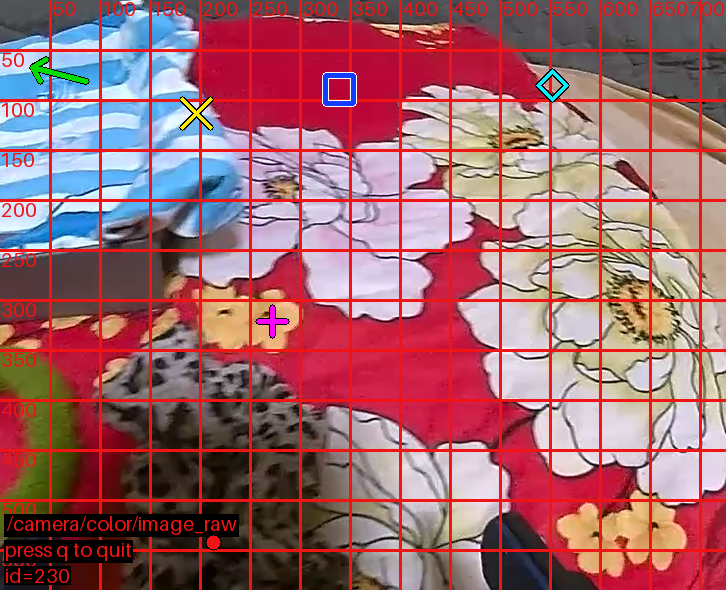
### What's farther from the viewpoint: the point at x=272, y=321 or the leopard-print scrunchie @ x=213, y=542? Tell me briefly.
Probably the point at x=272, y=321.

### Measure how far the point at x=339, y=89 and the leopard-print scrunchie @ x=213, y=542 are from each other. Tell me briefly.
That's roughly 31.8 centimeters.

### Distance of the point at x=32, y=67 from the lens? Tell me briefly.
Close to 30.2 centimeters.

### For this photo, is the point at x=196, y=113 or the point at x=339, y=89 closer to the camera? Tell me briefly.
The point at x=196, y=113 is the nearer one.

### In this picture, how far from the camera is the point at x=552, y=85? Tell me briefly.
It's about 50.0 centimeters away.

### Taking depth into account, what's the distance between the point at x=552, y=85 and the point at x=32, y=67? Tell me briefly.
~48.6 centimeters

